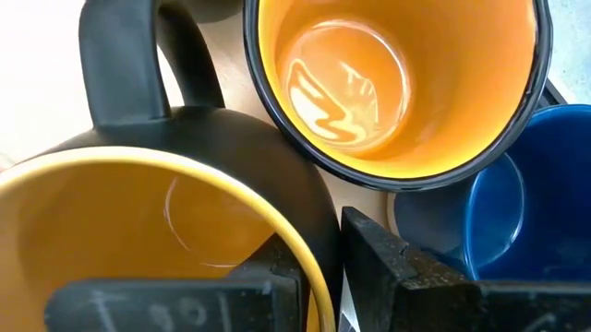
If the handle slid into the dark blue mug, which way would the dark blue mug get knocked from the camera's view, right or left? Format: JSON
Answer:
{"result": "right"}
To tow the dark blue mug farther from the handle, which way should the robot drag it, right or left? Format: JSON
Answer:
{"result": "right"}
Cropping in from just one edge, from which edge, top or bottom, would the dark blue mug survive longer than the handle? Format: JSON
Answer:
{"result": "top"}
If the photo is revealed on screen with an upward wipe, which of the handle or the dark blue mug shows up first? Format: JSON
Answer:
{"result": "the dark blue mug"}
